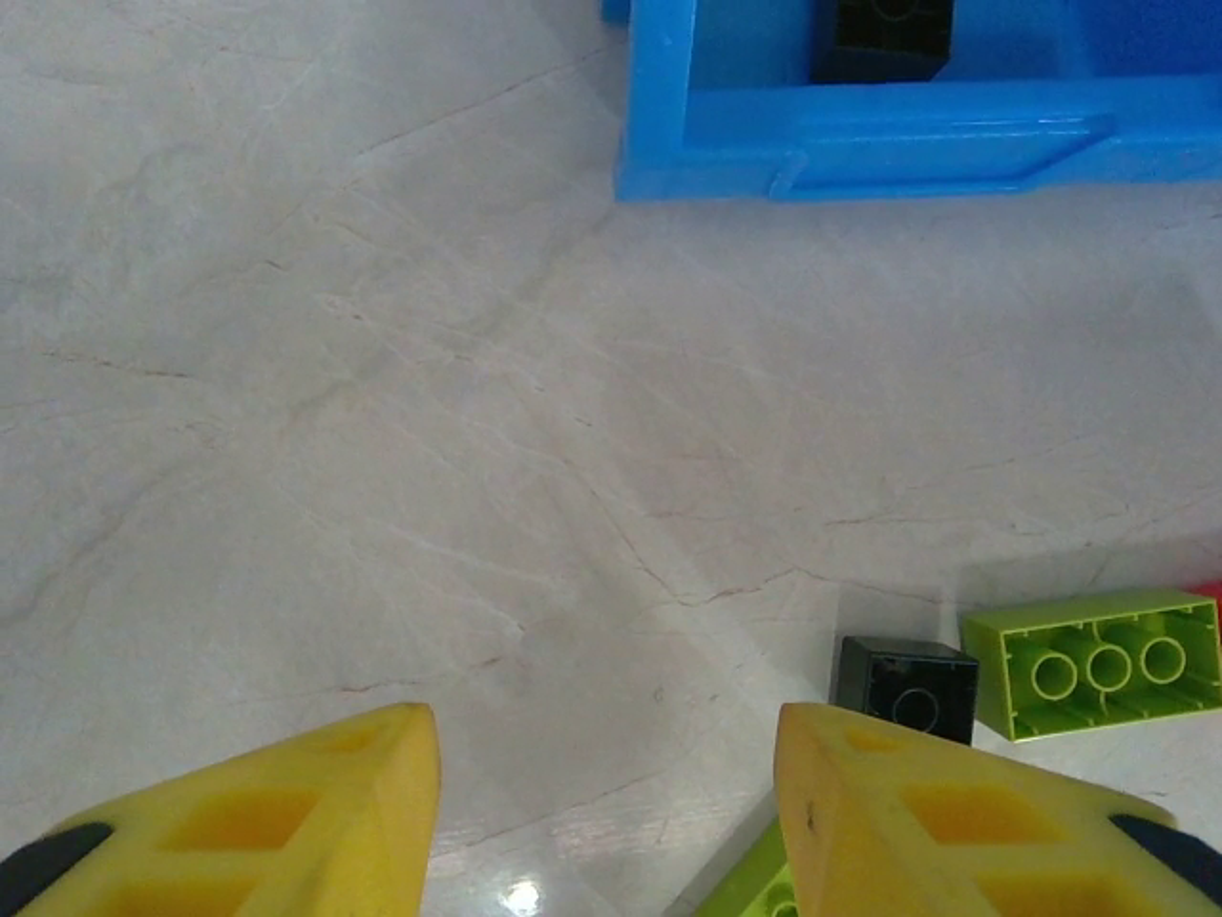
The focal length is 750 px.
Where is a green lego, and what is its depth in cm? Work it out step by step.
Location: (1121, 658)
Opposite edges: (1085, 599), (1105, 724)
Size in the image = √((1105 − 1085)² + (724 − 599)²) = 127 px
Physical size ≈ 3.5 cm
Distance from the camera = focal length × physical size ÷ size in the image = 750 × 3.5 ÷ 127 = 20.7 cm
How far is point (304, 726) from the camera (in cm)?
21.4
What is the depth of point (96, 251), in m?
0.209
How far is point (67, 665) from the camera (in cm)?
20.9
